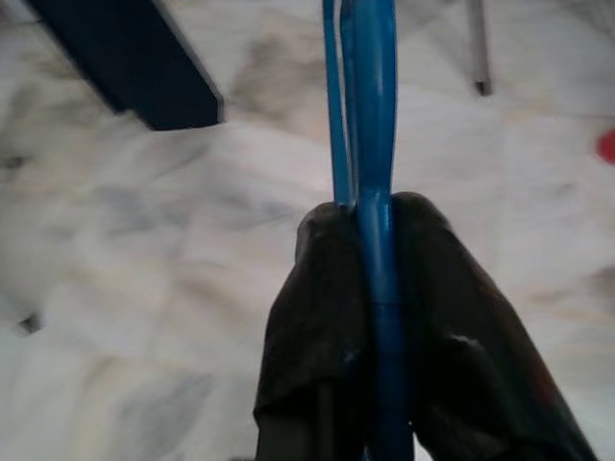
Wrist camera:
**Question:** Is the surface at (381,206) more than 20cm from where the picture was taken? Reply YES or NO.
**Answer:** NO

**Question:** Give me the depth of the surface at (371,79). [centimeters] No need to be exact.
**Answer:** 7

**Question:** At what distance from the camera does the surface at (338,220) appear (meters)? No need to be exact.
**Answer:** 0.08

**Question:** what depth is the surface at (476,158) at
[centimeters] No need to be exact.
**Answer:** 80

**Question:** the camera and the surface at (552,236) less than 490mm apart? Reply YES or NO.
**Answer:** NO

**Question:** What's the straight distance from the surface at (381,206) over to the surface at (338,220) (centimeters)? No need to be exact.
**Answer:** 1

